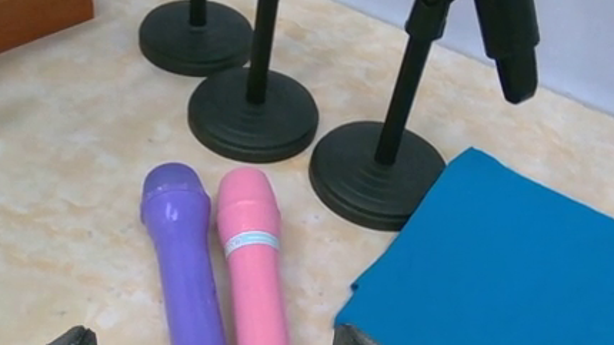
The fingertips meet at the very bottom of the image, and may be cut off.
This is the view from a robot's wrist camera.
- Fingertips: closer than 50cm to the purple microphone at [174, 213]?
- Yep.
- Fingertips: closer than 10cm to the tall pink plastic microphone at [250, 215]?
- Nope.
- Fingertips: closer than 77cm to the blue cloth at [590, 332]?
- Yep.
